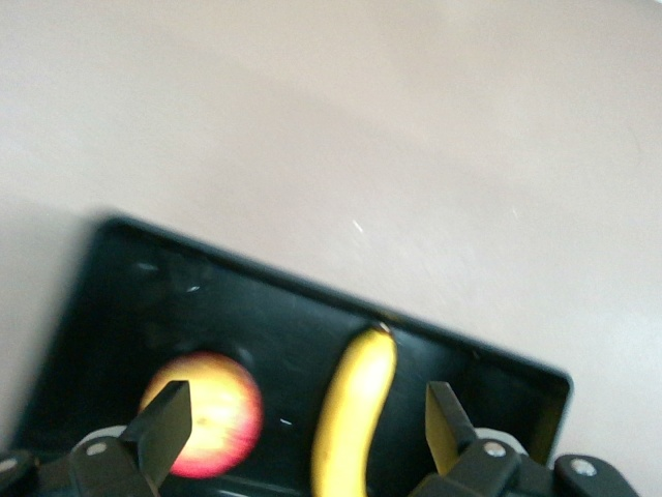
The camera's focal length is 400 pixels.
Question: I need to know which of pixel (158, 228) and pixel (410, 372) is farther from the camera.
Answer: Pixel (410, 372)

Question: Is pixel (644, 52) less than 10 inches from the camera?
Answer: No

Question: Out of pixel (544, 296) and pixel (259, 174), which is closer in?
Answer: Pixel (259, 174)

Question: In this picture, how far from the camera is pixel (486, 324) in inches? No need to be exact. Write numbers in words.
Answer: Fourteen inches

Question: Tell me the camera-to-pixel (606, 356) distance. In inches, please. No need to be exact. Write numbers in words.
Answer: Sixteen inches

